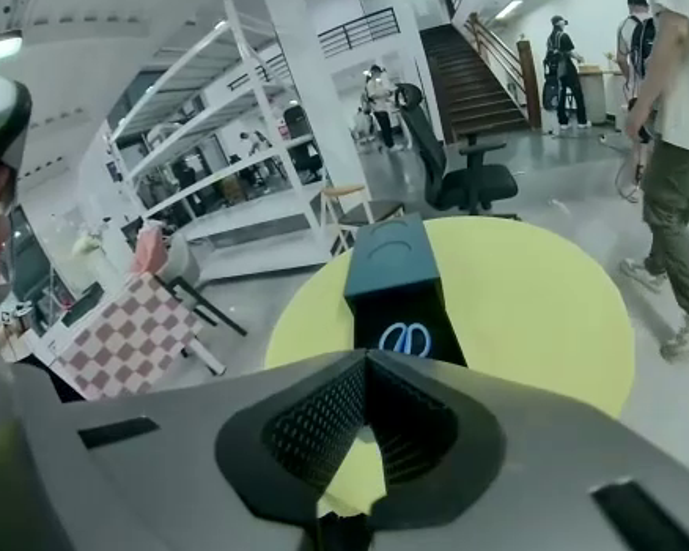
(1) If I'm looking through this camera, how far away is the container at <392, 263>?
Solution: around 0.38 m
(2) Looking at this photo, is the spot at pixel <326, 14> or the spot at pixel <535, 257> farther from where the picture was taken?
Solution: the spot at pixel <326, 14>
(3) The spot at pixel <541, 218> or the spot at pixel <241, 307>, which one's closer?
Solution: the spot at pixel <541, 218>
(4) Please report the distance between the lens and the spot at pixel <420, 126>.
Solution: around 1.15 m
